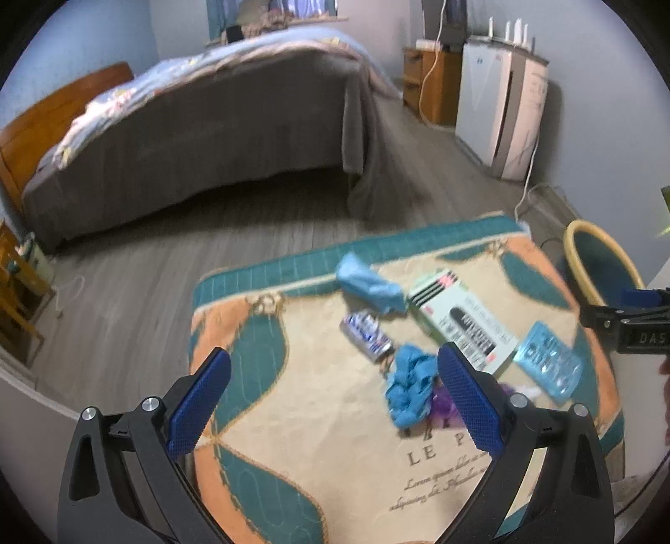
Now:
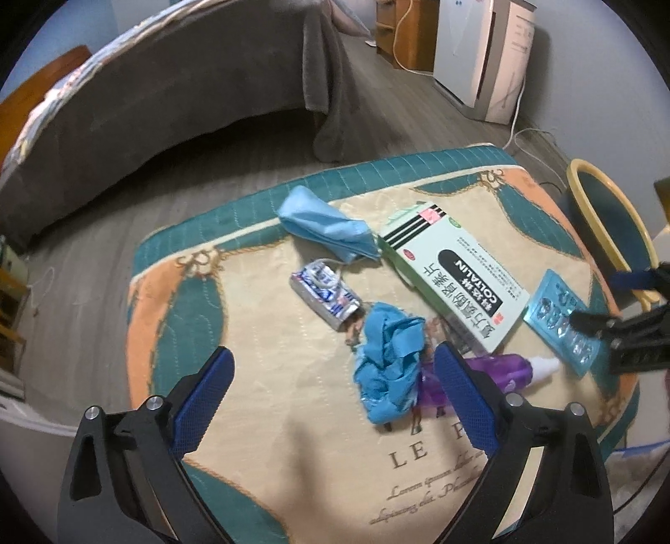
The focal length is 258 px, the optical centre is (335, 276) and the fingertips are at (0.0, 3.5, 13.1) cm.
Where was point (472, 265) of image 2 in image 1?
[474, 319]
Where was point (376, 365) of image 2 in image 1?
[402, 386]
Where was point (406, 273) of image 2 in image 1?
[426, 323]
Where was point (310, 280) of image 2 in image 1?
[356, 325]
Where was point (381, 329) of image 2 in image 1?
[407, 361]
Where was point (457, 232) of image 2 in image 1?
[465, 293]
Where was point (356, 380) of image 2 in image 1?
[386, 397]
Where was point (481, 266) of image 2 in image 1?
[481, 319]
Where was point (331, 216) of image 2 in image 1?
[374, 280]
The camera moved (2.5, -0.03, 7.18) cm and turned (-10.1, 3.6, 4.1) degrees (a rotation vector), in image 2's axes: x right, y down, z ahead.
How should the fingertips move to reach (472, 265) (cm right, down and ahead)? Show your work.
Match in image 1: (474, 319)
Lens distortion: too large to triangulate
Depth: about 18.1 cm
Right of the camera: about 10.6 cm
Down from the camera: about -0.8 cm
Offset = (right, down, depth) - fingertips = (10.6, -0.8, 18.1) - (0.0, 3.5, 13.1) = (10.6, -4.3, 5.0) cm
Would closing now pinch that exact spot? no
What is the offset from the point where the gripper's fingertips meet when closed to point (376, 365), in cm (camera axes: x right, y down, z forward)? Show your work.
Match in image 1: (402, 386)
Lens distortion: too large to triangulate
Depth: about 15.3 cm
Right of the camera: about 2.5 cm
Down from the camera: about 5.6 cm
Offset = (right, down, depth) - fingertips = (2.5, 5.6, 15.3) - (0.0, 3.5, 13.1) = (2.5, 2.1, 2.2) cm
Would closing now pinch that exact spot? no
